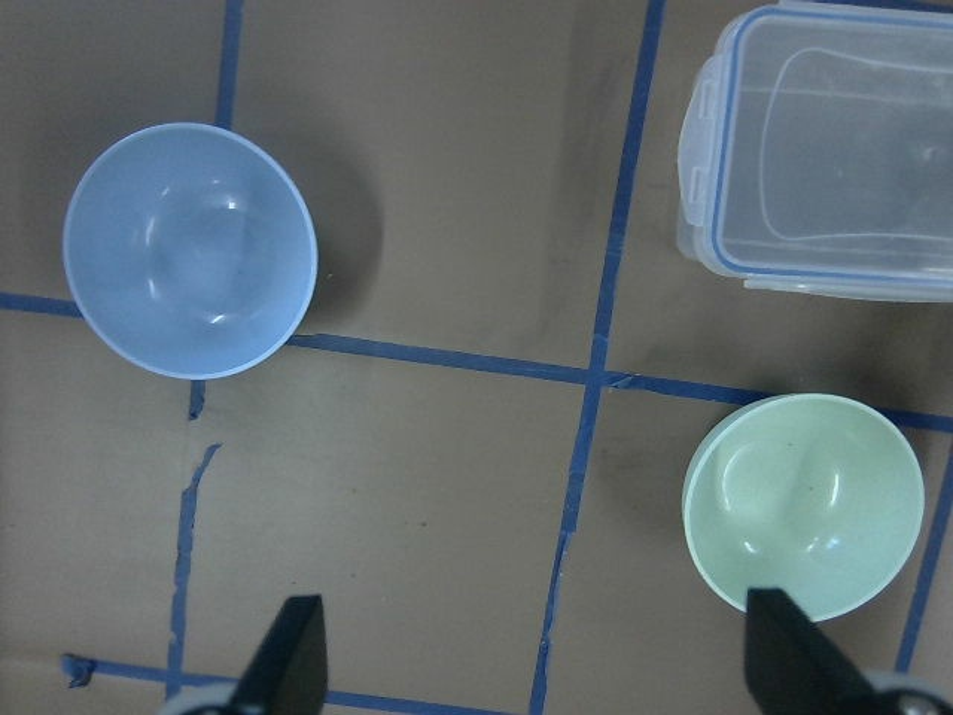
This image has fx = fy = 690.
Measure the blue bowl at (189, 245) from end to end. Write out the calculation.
Physical size ≈ 13.5 cm
Endpoints: (190, 124), (190, 377)
Apparent size = 377 − 124 = 253 px
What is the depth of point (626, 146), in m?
0.41
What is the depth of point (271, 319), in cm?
40.8
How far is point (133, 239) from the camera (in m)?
0.41
